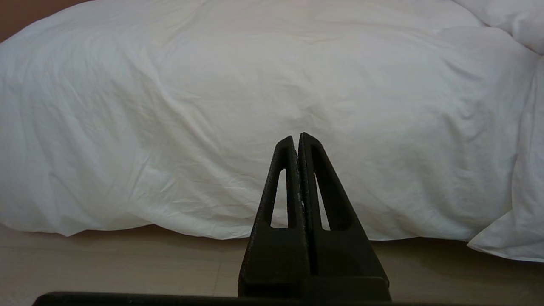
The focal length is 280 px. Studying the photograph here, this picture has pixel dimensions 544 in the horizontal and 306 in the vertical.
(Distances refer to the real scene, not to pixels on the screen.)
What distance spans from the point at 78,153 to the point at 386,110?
0.631 meters

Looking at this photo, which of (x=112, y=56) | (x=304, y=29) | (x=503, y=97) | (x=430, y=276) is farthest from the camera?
(x=430, y=276)

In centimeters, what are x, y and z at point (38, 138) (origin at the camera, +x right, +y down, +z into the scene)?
(-50.6, -4.0, 59.7)

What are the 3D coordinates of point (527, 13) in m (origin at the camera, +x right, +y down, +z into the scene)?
(0.550, -0.309, 0.602)

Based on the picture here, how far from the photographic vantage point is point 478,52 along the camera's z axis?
529 mm

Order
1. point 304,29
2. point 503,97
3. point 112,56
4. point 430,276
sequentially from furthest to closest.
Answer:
point 430,276 → point 304,29 → point 112,56 → point 503,97

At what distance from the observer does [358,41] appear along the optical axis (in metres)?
0.553

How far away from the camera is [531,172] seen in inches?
18.74

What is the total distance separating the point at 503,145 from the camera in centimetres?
50.0

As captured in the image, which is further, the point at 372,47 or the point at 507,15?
the point at 507,15

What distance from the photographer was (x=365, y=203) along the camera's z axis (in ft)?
1.861

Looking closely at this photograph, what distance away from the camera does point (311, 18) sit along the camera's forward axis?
26.73 inches

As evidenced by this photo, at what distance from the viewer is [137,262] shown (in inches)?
32.07

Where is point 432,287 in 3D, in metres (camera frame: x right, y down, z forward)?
(0.439, 0.359, 0.760)

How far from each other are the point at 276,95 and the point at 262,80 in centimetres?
3.8

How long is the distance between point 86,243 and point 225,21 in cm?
78.1

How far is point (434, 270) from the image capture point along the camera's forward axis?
791 mm

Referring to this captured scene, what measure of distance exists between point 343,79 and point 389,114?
0.105m

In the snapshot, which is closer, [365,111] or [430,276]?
[365,111]

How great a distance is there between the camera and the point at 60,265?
31.88 inches

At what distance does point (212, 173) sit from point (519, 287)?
0.879 metres

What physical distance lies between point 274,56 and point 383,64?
8.08 inches

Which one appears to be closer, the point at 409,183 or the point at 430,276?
the point at 409,183
